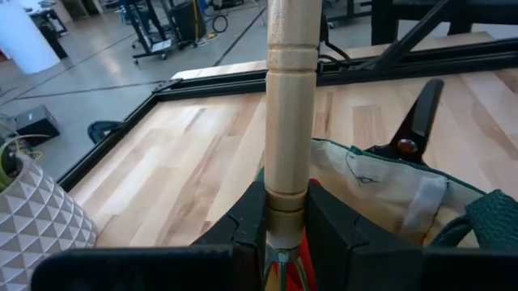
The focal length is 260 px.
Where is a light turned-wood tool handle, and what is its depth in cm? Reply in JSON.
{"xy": [294, 14], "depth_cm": 7.7}
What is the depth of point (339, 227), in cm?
6.7
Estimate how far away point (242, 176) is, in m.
0.37
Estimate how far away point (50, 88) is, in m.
4.29
